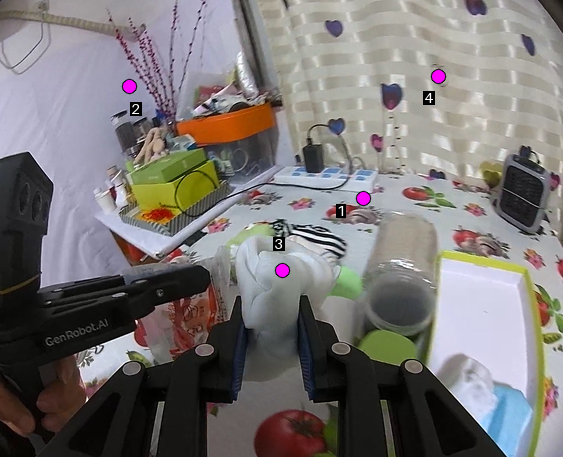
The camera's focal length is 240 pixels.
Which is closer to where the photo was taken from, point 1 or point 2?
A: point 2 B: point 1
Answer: B
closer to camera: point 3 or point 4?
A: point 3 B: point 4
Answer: A
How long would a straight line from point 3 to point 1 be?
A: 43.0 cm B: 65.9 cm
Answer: A
